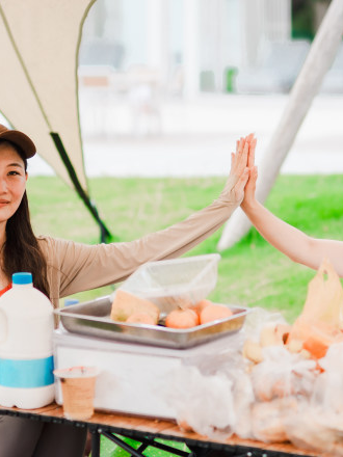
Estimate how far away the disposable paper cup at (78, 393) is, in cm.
234.4
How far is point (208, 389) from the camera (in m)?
2.207
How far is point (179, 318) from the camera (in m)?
2.377
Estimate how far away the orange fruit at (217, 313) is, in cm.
245.7
